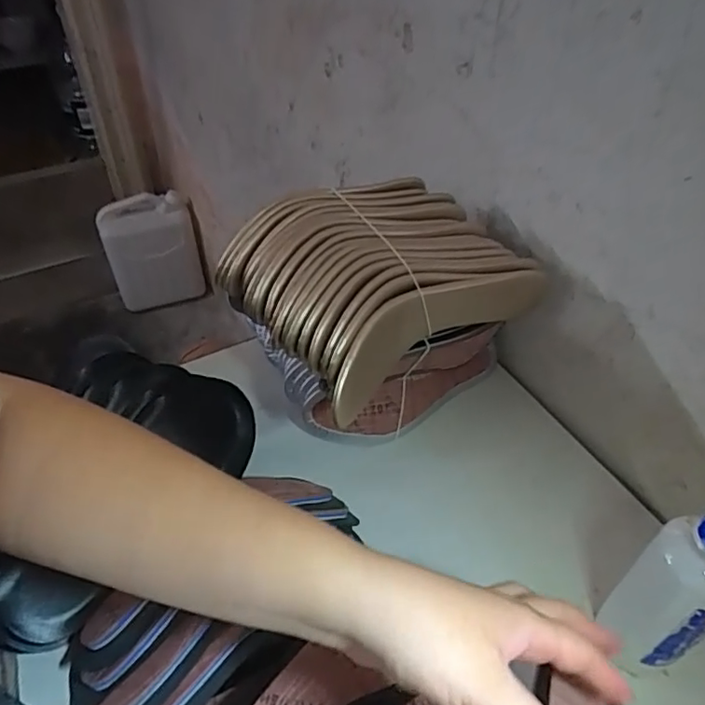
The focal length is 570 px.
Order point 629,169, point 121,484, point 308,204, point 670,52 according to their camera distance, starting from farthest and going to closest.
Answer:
point 308,204 → point 629,169 → point 670,52 → point 121,484

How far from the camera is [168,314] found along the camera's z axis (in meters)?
1.891

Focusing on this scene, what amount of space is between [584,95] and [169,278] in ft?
4.972

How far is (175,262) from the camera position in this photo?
66.51 inches

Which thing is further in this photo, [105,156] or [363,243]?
[105,156]

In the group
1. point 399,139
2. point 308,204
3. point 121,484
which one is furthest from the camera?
point 399,139

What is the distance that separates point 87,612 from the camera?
0.432 meters

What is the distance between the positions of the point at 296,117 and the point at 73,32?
1.138m

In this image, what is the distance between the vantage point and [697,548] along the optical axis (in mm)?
333

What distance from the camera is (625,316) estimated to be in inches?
18.49

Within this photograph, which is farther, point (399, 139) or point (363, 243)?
point (399, 139)

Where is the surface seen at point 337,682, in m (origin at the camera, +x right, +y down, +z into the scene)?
(-0.010, 0.213, 0.367)

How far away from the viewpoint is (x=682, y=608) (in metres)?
0.348

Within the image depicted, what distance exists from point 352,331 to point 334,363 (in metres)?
0.027

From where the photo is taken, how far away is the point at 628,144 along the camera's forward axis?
1.364ft

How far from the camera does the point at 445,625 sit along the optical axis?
24.6 centimetres

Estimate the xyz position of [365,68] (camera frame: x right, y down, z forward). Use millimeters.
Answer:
(15, -347, 695)

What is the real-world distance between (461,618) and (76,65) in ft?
6.533

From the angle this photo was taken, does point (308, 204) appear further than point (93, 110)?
No

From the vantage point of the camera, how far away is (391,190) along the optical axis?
1.773ft

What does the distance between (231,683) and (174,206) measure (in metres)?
1.519

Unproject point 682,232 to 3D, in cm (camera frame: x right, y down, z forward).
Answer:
(22.9, -8.3, 39.5)

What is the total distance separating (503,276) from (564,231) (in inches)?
3.06
